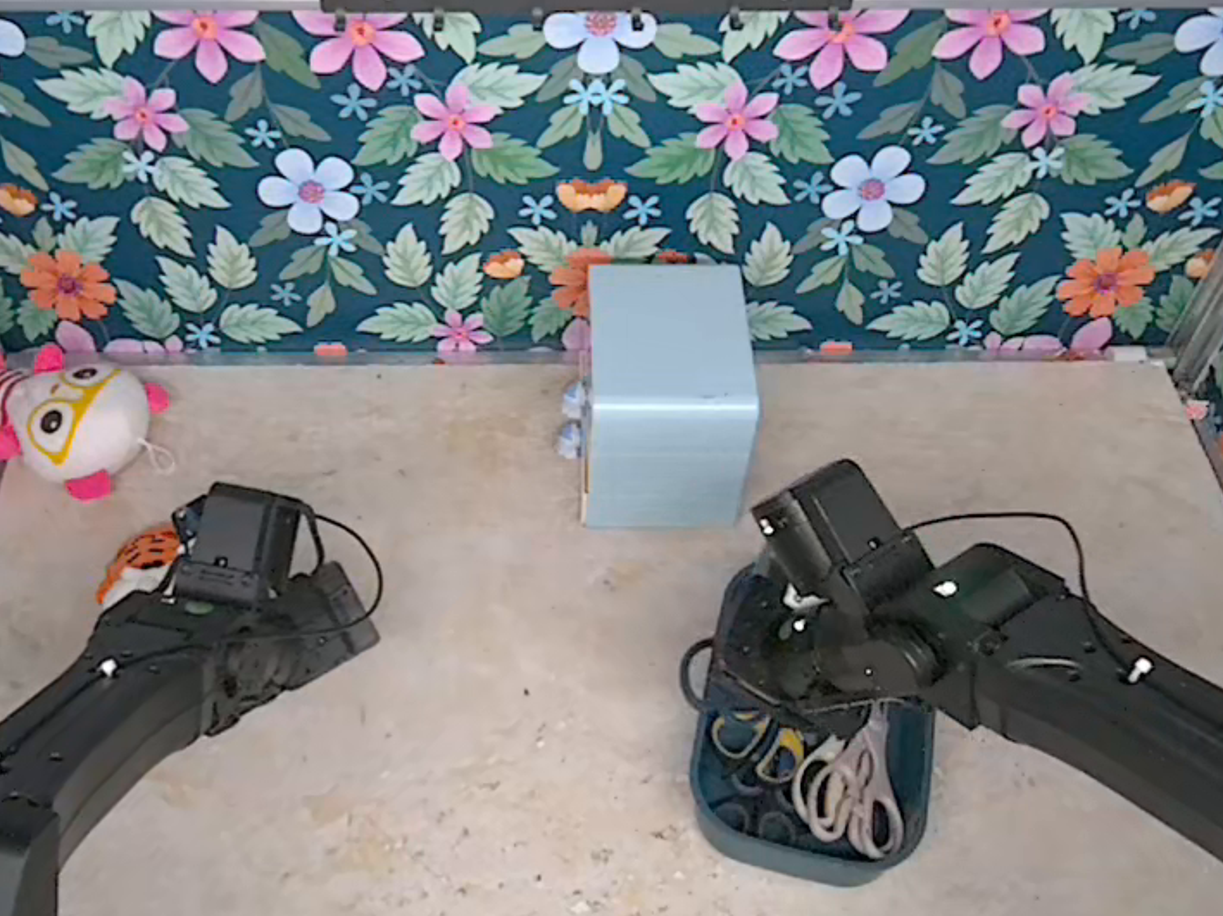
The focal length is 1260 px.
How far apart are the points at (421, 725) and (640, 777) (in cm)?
17.4
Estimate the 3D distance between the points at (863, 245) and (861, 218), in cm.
3.1
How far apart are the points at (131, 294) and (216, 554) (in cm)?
55.7
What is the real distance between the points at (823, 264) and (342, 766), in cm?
63.8
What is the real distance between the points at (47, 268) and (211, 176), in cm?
20.6
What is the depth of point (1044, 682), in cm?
56.1
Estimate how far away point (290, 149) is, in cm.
109.0
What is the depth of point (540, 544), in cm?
110.0
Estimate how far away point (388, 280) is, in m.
1.198
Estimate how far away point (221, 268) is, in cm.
119.0
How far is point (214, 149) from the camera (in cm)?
109.0
